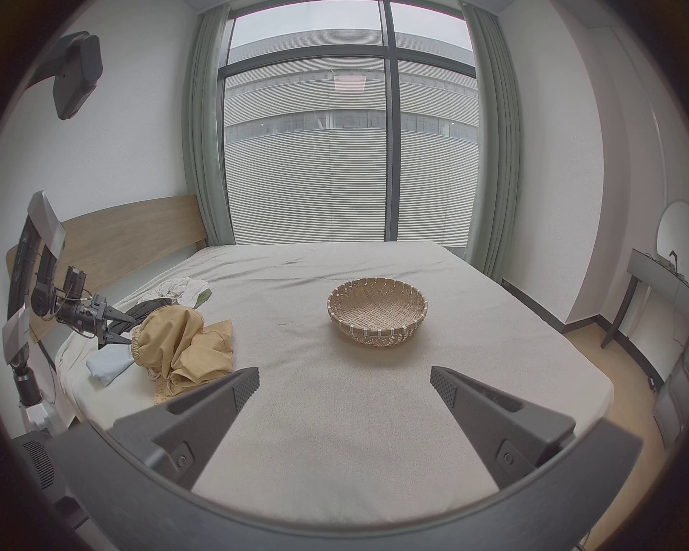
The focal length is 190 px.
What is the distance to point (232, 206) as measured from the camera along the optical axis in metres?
1.418

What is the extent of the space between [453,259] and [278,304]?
0.999 m

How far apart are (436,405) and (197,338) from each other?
51.2 centimetres

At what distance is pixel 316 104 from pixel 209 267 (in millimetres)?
1434

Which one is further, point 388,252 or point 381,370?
point 388,252

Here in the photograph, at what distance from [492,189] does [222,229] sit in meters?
2.221

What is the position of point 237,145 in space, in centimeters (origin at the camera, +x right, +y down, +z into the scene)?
(-89.8, -109.6, 123.8)

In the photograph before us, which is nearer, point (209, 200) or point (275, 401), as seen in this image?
point (275, 401)

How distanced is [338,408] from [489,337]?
1.447 feet

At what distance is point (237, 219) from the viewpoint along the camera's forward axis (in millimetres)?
1458

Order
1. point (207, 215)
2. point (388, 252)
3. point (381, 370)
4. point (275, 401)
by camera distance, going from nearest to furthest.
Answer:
point (275, 401), point (381, 370), point (388, 252), point (207, 215)

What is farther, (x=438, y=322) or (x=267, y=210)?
(x=267, y=210)

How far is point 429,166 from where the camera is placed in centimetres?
122.1

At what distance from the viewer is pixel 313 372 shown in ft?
1.218

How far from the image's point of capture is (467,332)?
17.86 inches

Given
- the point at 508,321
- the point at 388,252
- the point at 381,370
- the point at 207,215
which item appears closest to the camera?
the point at 381,370

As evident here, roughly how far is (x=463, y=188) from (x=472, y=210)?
196 mm

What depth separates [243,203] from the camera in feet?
4.643

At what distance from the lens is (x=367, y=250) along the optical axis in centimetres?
118.7

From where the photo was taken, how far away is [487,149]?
40.02 inches

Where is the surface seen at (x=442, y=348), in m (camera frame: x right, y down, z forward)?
(0.245, 0.178, 0.411)

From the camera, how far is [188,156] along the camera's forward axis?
42.81 inches

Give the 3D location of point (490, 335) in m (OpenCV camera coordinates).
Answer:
(0.412, 0.168, 0.427)
